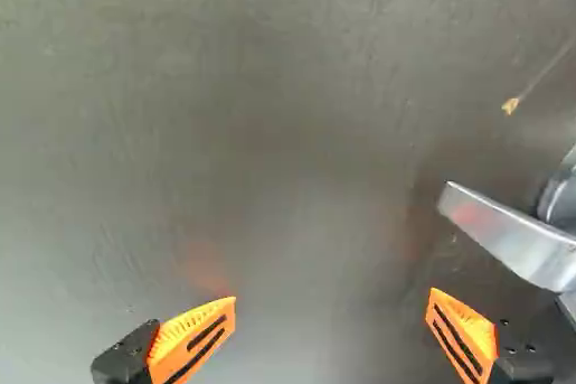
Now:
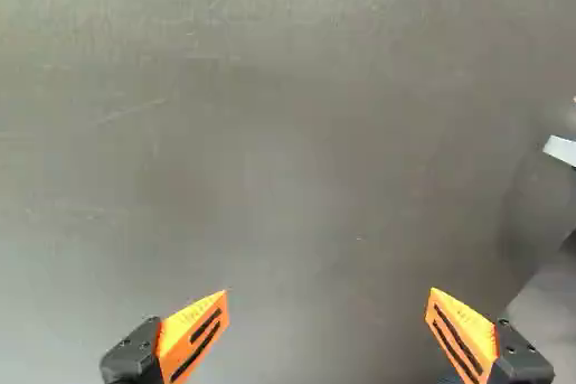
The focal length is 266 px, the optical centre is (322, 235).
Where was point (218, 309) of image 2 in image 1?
moved
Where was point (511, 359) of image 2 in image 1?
on the gripper
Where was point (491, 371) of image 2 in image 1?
on the gripper
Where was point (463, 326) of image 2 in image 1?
on the gripper
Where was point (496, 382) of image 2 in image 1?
on the gripper
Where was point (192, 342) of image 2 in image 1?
on the gripper
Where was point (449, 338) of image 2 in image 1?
on the gripper
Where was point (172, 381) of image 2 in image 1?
on the gripper
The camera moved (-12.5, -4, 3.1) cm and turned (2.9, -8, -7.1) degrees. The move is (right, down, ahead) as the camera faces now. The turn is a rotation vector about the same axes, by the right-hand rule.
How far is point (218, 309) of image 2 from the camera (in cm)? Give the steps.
In image 1: it moved, so can't triangulate
Estimated depth ≈ 17.5 cm
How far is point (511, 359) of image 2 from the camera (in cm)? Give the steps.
In image 1: it moves with the camera, so can't triangulate
Estimated depth ≈ 10.9 cm
